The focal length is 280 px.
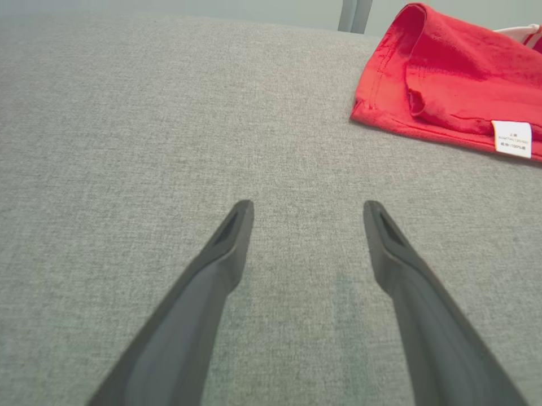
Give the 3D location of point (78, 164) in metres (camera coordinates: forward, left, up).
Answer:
(0.158, 0.104, 0.021)

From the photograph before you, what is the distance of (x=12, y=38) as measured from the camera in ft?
0.828

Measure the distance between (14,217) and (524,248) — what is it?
0.263 meters

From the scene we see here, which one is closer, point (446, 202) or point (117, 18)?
point (446, 202)

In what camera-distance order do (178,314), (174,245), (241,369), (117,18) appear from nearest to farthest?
(178,314)
(241,369)
(174,245)
(117,18)

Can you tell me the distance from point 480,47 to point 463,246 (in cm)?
19.3

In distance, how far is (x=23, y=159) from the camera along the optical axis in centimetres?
15.9

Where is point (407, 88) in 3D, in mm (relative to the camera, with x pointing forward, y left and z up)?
(209, -110, 92)

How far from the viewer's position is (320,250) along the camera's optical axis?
0.135 metres

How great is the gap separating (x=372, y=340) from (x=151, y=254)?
0.105 m

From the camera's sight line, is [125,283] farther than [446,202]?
No

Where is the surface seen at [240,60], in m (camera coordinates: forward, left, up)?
(0.241, 0.027, 0.125)

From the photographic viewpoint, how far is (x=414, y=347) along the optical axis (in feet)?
0.213

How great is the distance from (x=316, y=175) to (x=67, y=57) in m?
0.227

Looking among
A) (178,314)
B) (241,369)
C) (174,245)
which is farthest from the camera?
(174,245)

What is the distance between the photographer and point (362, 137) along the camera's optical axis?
7.21 inches

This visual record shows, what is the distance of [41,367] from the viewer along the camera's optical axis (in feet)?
0.352

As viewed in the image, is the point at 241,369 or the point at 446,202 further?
the point at 446,202

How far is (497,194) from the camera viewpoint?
15.9 cm

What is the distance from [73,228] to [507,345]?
207 millimetres

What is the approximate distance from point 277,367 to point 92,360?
0.069 meters

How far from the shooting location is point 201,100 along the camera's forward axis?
0.199 m

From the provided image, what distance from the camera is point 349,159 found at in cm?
17.1
